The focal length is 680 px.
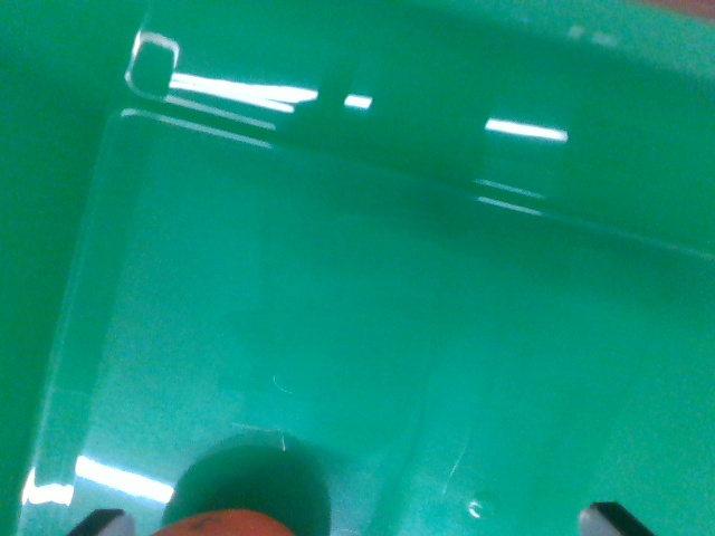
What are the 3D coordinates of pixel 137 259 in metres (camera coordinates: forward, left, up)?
(0.260, 0.085, 0.006)

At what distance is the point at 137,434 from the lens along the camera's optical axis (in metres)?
0.264

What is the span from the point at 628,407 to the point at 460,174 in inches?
4.41

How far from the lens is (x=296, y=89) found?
209 millimetres

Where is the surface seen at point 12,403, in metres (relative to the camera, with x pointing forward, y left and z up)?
(0.246, 0.125, -0.046)

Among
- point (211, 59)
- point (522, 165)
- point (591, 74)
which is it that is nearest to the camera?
point (591, 74)

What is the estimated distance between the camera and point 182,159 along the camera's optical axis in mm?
258

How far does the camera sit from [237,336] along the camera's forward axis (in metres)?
0.263

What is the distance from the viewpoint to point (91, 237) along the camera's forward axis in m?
0.259

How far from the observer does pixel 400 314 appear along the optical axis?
0.263m

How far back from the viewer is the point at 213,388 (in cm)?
26.4

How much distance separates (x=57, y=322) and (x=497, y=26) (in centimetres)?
19.9

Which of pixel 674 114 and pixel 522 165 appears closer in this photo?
pixel 674 114

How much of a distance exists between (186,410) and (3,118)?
0.122m

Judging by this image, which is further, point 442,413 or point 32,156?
point 442,413

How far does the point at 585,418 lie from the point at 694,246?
0.252 ft

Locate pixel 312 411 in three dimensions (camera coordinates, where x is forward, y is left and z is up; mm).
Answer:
(265, 19, -53)

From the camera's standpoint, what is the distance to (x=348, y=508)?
267mm

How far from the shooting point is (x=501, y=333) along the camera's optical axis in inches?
10.41

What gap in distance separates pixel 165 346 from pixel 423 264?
10.4 cm

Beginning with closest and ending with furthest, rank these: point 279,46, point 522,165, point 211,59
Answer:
point 279,46
point 211,59
point 522,165

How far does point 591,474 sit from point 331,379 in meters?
0.108
